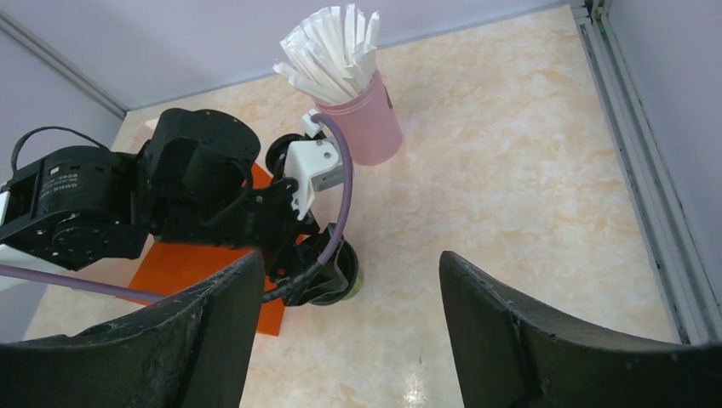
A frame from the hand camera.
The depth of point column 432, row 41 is 75 cm.
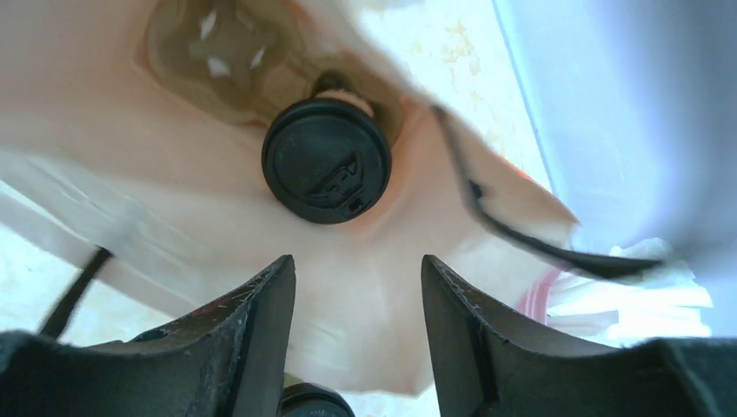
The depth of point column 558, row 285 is 32 cm.
